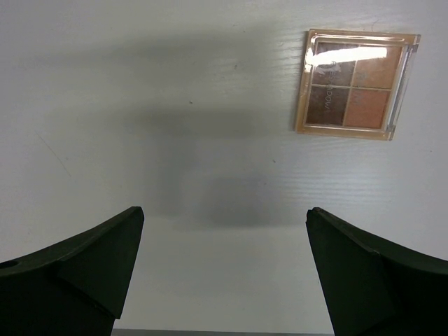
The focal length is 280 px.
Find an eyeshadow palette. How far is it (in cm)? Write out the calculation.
Pixel: (355, 73)
Endpoints: (351, 136), (363, 32)
Span in pixels = √((363 − 351)² + (136 − 32)²) = 105 px
Physical span ≈ 6.8 cm
Distance from the camera = focal length × physical span / span in pixels = 280 × 6.8 / 105 = 18.1 cm
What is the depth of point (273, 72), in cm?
19.1
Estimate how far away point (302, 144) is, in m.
0.208
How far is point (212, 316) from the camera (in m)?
0.283
